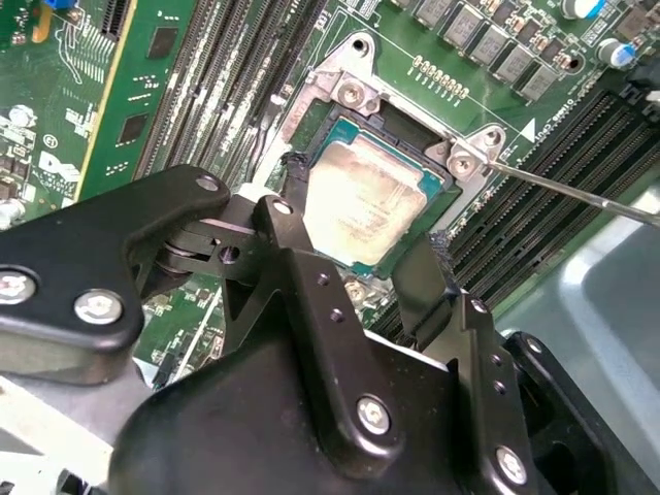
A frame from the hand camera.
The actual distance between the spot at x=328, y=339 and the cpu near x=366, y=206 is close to 88 mm.
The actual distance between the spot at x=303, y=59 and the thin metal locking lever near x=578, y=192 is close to 91 mm.
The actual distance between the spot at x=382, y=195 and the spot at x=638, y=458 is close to 111 mm.
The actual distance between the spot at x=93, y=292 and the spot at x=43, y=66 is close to 120 mm.
